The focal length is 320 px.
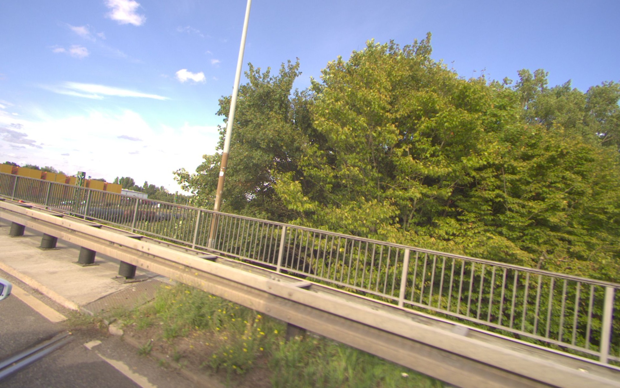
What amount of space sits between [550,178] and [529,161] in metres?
0.80

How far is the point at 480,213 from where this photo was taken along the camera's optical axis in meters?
10.0

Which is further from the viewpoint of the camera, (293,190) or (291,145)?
(291,145)

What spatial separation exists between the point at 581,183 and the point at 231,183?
421 inches

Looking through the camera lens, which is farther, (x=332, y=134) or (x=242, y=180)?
(x=242, y=180)

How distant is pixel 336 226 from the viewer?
947 centimetres

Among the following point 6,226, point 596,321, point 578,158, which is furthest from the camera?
point 578,158

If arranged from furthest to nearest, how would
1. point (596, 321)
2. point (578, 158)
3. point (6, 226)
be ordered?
point (578, 158)
point (596, 321)
point (6, 226)

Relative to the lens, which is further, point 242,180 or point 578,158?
point 578,158

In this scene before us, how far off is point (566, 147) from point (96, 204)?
43.7 feet

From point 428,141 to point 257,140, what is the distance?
16.1 ft

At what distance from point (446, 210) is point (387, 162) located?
2.85 m

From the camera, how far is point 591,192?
33.3 feet

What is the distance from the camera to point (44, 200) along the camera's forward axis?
447 inches

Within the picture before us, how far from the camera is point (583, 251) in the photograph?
981 centimetres

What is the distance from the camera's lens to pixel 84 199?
403 inches

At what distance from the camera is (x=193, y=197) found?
15.2 meters

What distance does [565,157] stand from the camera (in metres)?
8.27

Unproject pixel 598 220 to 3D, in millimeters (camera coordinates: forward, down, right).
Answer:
(10574, 579, 9512)

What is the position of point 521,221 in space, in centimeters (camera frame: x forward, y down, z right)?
(972, 57, 642)

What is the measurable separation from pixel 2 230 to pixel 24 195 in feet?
22.1

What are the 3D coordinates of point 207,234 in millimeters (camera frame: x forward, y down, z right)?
(8425, 811, -2736)

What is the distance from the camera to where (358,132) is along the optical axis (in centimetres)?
823
